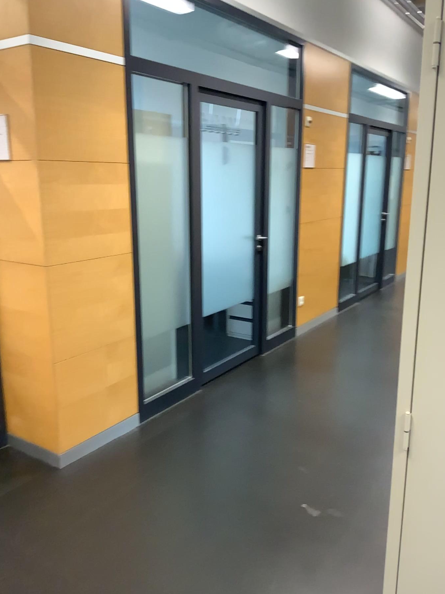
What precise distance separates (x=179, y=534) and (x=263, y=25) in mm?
3579

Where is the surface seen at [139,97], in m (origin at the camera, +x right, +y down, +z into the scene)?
(-0.51, -1.21, 3.21)

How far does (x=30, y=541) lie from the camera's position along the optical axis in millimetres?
2220

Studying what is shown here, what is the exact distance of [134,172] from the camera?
3.14m

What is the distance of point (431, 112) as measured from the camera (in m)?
1.04

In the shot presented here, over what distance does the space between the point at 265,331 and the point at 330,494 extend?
2101 mm

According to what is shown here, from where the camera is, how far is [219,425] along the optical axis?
10.7 feet

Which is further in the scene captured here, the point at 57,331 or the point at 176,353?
the point at 176,353

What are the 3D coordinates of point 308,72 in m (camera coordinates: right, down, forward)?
(0.77, -2.02, 4.74)

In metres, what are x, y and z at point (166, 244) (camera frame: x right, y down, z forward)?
(-0.37, -0.35, 3.51)

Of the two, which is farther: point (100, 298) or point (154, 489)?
point (100, 298)

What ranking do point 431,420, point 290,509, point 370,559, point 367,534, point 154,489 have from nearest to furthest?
point 431,420, point 370,559, point 367,534, point 290,509, point 154,489

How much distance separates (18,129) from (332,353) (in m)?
3.03

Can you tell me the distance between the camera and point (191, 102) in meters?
3.38

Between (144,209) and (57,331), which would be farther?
(144,209)

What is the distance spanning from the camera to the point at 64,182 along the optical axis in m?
2.62

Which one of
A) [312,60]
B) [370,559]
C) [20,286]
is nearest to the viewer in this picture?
[370,559]

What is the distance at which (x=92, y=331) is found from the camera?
2.90 metres

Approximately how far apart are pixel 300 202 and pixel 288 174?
15.0 inches

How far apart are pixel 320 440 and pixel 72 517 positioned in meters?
1.43

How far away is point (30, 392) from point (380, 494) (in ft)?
6.19

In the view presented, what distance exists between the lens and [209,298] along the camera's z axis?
166 inches

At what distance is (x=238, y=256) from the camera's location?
4.32m
